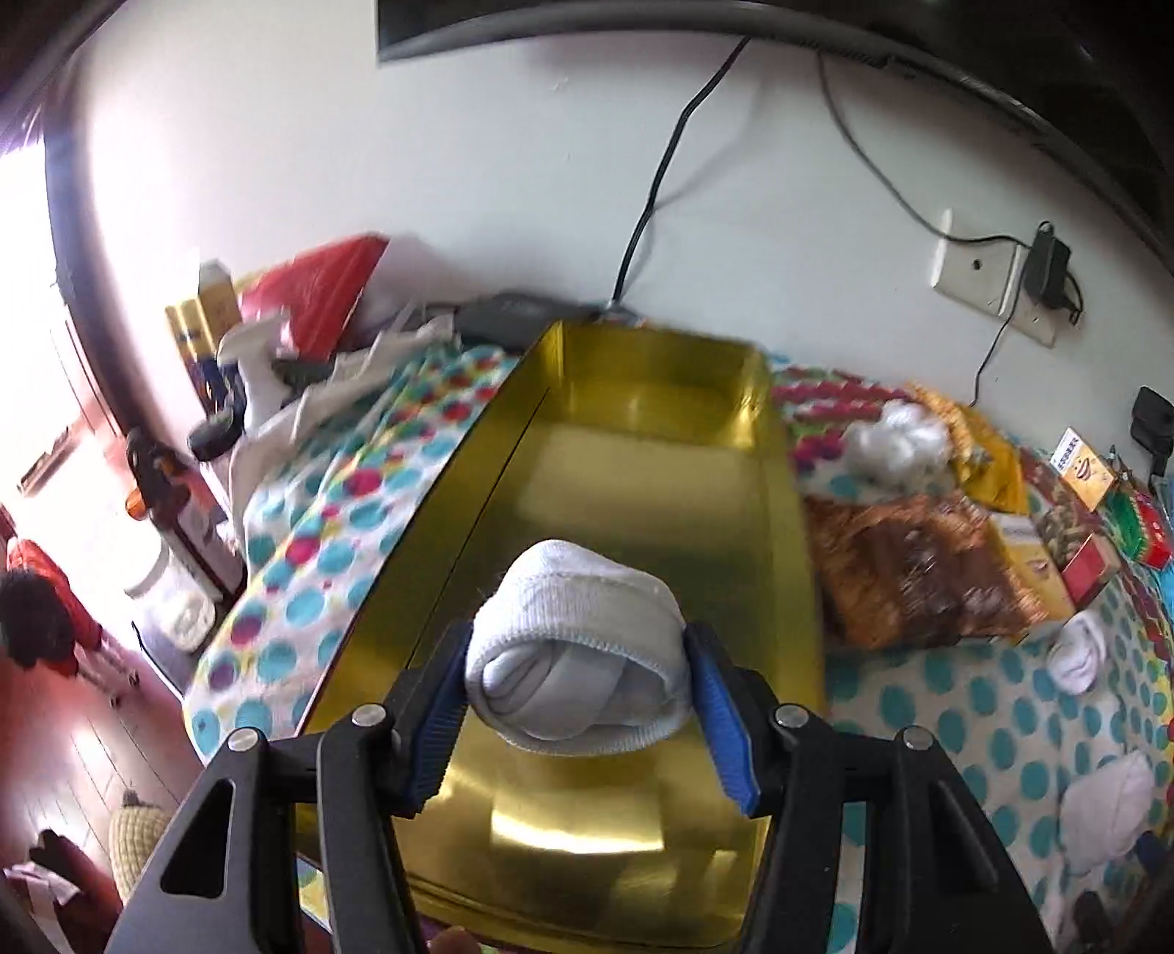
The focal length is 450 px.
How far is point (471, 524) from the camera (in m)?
0.228
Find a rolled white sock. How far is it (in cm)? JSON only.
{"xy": [580, 654], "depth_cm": 9.8}
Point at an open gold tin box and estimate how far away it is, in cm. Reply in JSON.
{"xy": [646, 441], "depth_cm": 29.5}
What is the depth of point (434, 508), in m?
0.184
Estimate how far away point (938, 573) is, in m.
0.166
